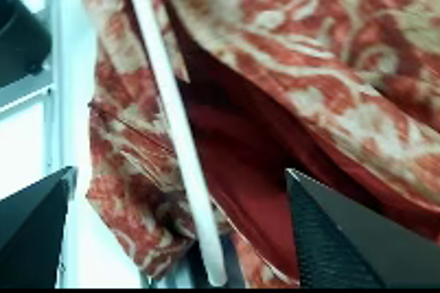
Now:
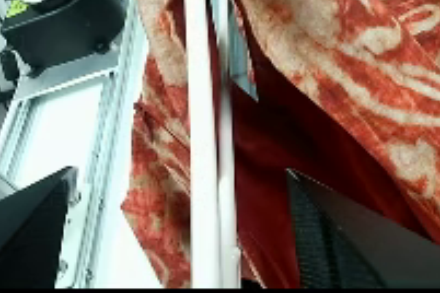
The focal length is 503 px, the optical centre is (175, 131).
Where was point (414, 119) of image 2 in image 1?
[303, 71]
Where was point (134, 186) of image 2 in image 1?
[96, 175]
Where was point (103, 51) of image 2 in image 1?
[37, 72]
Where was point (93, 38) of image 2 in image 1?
[24, 61]
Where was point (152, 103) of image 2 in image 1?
[104, 100]
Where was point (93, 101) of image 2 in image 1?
[36, 118]
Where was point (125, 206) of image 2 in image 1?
[90, 194]
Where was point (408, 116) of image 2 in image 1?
[299, 71]
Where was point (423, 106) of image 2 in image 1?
[307, 61]
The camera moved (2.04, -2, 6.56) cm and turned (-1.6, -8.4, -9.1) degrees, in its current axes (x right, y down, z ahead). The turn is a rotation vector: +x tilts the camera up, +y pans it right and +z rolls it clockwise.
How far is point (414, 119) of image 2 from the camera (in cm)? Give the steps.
Same point in image 1: (303, 71)
Lens distortion: small
Without the rotation = (303, 71) rotated by (1.6, 8.4, 9.1) degrees = (395, 82)
Disparity in y = 82 - 119 = -37 px
Pixels from centre = 82 - 131 = -49 px
Depth = (focal length × move down - pixels from centre × move ahead) / disparity = (503 × (-2) - (-49) × 6.56) / (-37) = (-1006 - (-321.44)) / (-37) = -684.56 / (-37) = 18.5 cm
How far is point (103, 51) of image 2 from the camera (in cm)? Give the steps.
Same point in image 1: (37, 72)
Lens distortion: small
Without the rotation = (37, 72) rotated by (1.6, 8.4, 9.1) degrees = (125, 45)
Disparity in x = 125 - 103 = 22 px
Pixels from centre = 125 - 175 = -50 px
Depth = (focal length × move right - pixels from centre × move ahead) / disparity = (503 × 2.04 - (-50) × 6.56) / 22 = (1026.12 - (-328)) / 22 = 1354.12 / 22 = 61.6 cm
